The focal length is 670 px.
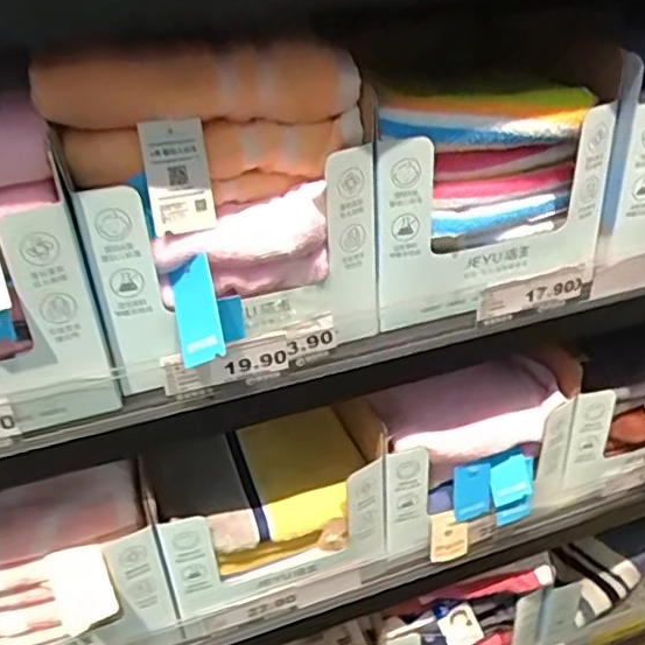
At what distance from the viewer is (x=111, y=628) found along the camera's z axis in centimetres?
57.3

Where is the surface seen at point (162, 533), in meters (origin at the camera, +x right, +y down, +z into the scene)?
(-0.129, 0.170, 0.540)

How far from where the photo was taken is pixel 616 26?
0.573 meters

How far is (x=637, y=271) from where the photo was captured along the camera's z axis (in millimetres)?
569

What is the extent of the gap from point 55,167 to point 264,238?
13.4 centimetres

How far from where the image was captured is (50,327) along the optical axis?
1.374 feet

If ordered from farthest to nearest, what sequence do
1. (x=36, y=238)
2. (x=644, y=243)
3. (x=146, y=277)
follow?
1. (x=644, y=243)
2. (x=146, y=277)
3. (x=36, y=238)

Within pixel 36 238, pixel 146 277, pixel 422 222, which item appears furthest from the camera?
pixel 422 222

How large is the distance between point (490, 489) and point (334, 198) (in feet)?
1.160

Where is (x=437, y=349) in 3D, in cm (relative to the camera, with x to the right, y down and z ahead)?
(9.1, 2.1, 52.7)

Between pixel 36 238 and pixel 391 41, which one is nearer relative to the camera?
pixel 36 238

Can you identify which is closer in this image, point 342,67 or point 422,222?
point 342,67

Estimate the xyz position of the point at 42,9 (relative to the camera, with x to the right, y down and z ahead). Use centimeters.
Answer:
(-13.9, -15.5, 32.7)

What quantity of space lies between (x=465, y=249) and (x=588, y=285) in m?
0.122

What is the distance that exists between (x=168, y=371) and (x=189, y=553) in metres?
0.187

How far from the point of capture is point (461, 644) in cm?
75.9

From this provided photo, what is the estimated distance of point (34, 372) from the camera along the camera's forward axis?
0.431 m

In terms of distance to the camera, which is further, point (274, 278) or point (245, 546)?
point (245, 546)

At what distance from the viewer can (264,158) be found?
17.63 inches

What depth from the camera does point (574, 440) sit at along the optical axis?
2.181ft

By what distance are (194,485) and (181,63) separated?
0.347 meters

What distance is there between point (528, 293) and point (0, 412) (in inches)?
15.71

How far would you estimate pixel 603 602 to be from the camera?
83.4cm
